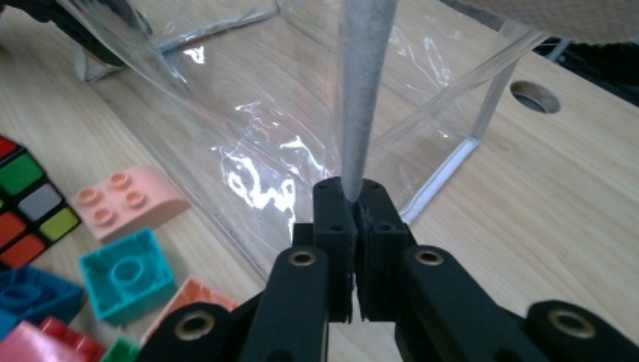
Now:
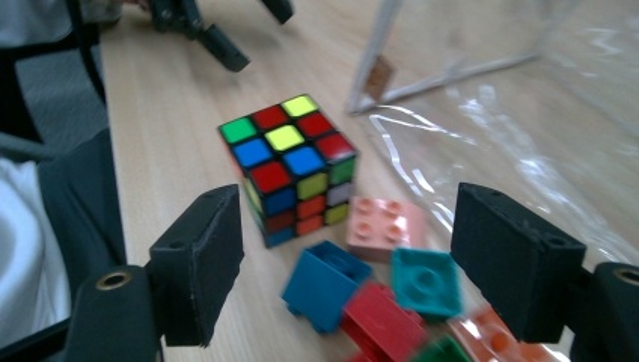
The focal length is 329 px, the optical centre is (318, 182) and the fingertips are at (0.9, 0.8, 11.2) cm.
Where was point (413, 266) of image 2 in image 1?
[114, 262]
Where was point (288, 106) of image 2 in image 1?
out of view
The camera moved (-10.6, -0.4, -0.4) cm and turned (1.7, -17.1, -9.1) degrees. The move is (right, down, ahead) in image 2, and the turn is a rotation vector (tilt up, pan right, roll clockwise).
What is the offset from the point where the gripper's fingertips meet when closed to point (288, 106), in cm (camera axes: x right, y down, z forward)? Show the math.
Match in image 1: out of view, so can't triangulate
Depth by eye ≈ 18.4 cm
Right of the camera = (x - centre x) * depth / focal length = (288 - 318) * 18.4 / 329 = -1.7 cm
Down from the camera = (y - centre y) * depth / focal length = (106 - 182) * 18.4 / 329 = -4.3 cm
Offset = (right, down, depth) - fingertips = (-1.7, -4.3, 18.4) - (0.9, 0.8, 11.2) = (-2.6, -5.1, 7.2) cm
Is that point where the fingertips would close? no
